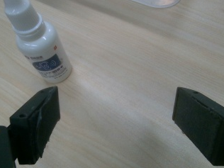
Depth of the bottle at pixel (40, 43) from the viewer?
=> 100 millimeters
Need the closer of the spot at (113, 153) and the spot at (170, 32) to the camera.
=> The spot at (113, 153)
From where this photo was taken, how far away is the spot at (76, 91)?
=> 140 millimeters
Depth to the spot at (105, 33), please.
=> 172 millimeters
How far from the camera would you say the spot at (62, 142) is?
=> 120 millimeters
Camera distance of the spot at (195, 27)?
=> 174 millimeters
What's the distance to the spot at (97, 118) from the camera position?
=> 129 millimeters
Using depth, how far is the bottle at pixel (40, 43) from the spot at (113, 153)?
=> 95 millimeters
